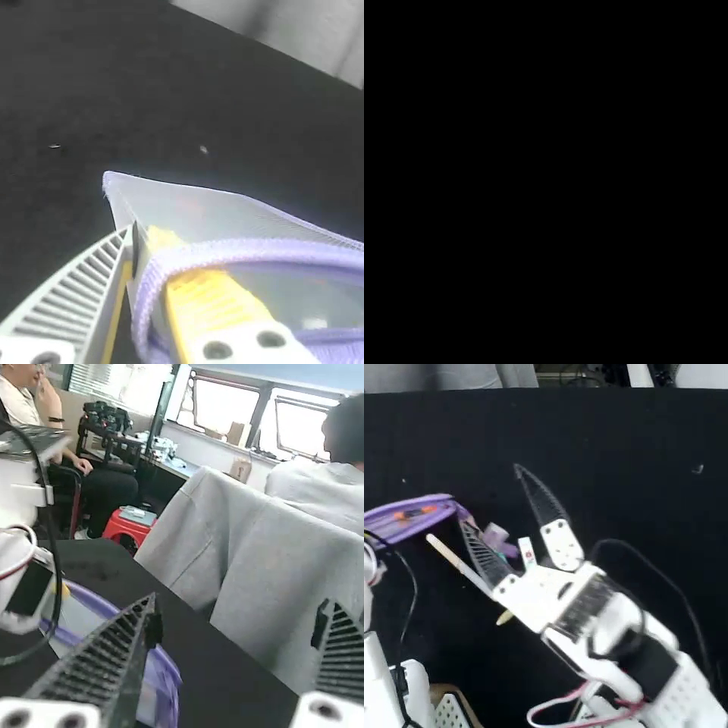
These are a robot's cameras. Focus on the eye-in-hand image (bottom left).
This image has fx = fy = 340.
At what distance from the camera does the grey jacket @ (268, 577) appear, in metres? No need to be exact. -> Depth: 0.61m.
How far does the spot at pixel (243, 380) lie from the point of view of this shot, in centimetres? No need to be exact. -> Maybe 239cm.
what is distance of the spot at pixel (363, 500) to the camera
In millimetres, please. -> It's roughly 703mm from the lens.
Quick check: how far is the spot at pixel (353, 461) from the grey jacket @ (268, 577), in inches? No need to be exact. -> It comes to 15in.
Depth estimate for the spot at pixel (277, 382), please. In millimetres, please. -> Its depth is about 2278mm.
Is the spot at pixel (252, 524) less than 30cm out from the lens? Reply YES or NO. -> NO
